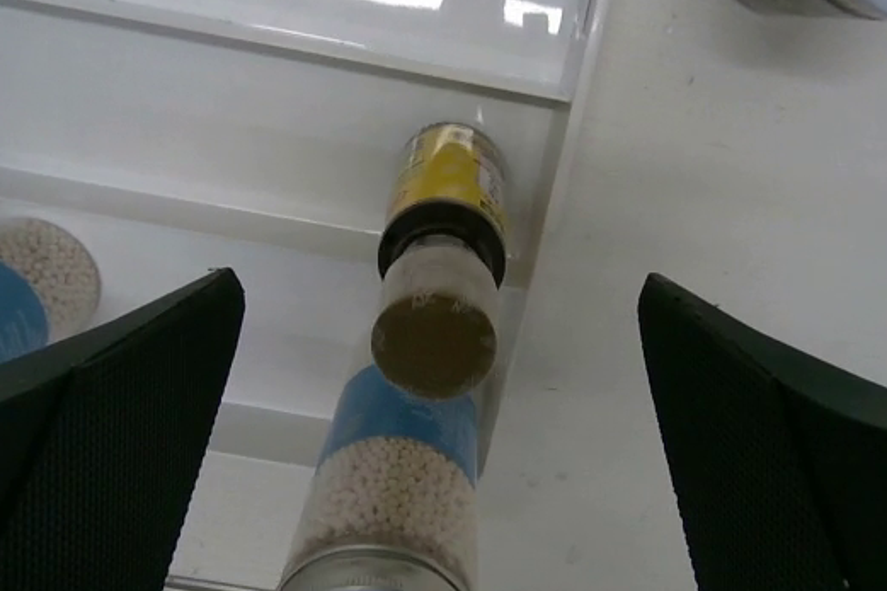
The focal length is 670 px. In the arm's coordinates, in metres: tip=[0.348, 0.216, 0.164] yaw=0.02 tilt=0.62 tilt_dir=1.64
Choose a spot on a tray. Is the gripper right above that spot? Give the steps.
Tray: at (203, 7)
Going straight down, the gripper lands at: (438, 288)
Offset right in the image ~ -0.106 m
Offset up in the image ~ 0.064 m
Image right, in the arm's axes = (cos(yaw), sin(yaw)) = (cos(0.02), sin(0.02)) = (1.000, 0.020)
Image up, in the arm's axes = (-sin(yaw), cos(yaw)) = (-0.020, 1.000)
Move = offset right * image right + offset up * image up = -0.106 * (1.000, 0.020) + 0.064 * (-0.020, 1.000) = (-0.107, 0.062) m
Target = tip + move = (0.348, 0.216) + (-0.107, 0.062) = (0.241, 0.278) m
Length of the move = sqrt((-0.107)**2 + 0.062**2) = 0.124 m
Lined up (within 0.02 m)? 0.124 >= 0.02, so no
